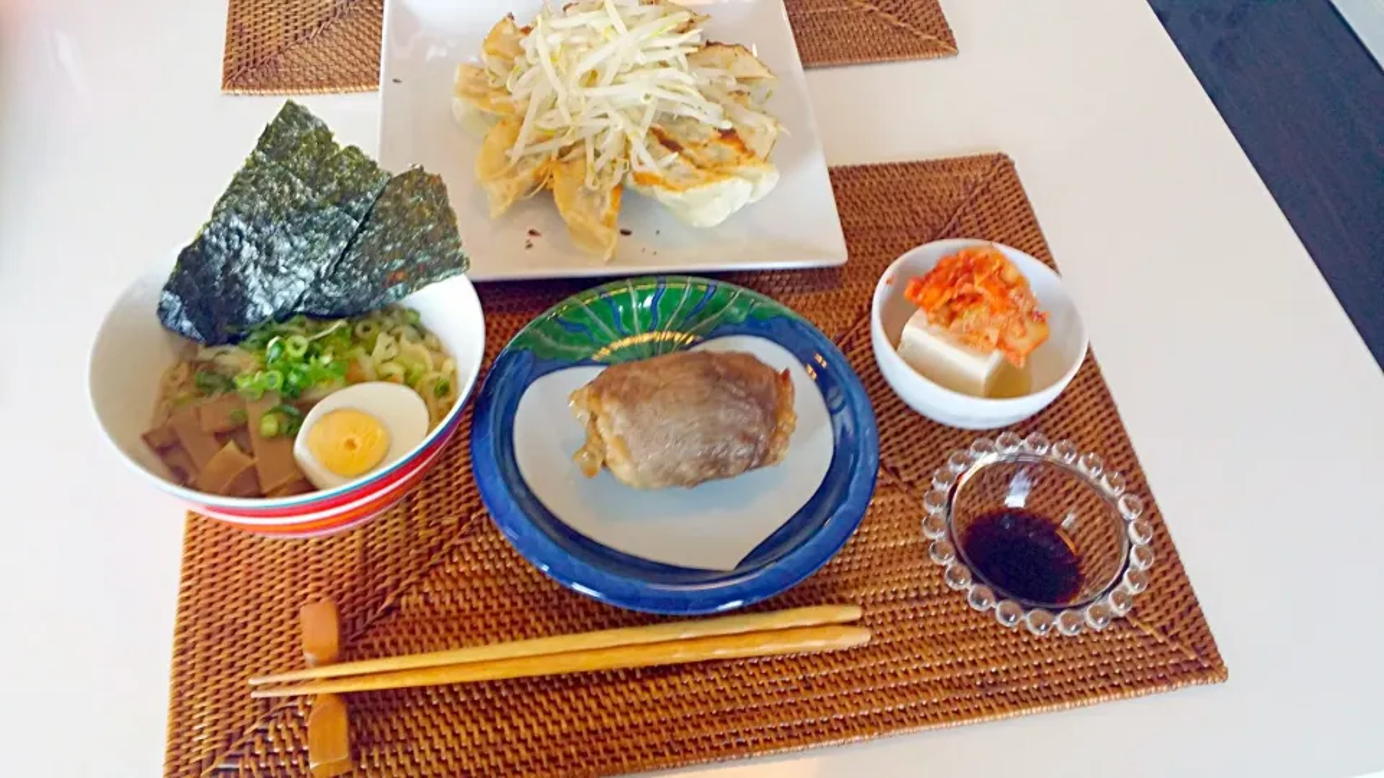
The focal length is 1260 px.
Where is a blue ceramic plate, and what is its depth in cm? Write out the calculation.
Position in the image: (633, 516)
Edge pixels: (472, 432), (875, 470)
Span in the image = √((875 − 472)² + (470 − 432)²) = 405 px
Real span ≈ 16.3 cm
Distance from the camera = focal length × real span / span in the image = 1260 × 16.3 / 405 = 50.7 cm
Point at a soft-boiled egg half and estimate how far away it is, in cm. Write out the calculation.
Position in the image: (359, 432)
Edge pixels: (297, 461), (423, 402)
Span in the image = √((423 − 297)² + (461 − 402)²) = 139 px
Real span ≈ 5.4 cm
Distance from the camera = focal length × real span / span in the image = 1260 × 5.4 / 139 = 48.9 cm
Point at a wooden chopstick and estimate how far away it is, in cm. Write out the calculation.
Position in the image: (591, 660)
Edge pixels: (250, 695), (868, 634)
Span in the image = √((868 − 250)² + (695 − 634)²) = 621 px
Real span ≈ 23.0 cm
Distance from the camera = focal length × real span / span in the image = 1260 × 23.0 / 621 = 46.7 cm
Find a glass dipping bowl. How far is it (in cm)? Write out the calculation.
Position in the image: (1061, 519)
Edge pixels: (934, 476), (1148, 585)
Span in the image = √((1148 − 934)² + (585 − 476)²) = 240 px
Real span ≈ 9.8 cm
Distance from the camera = focal length × real span / span in the image = 1260 × 9.8 / 240 = 51.5 cm
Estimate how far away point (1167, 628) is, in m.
0.494
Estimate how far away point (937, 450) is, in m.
0.534
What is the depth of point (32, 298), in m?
0.558
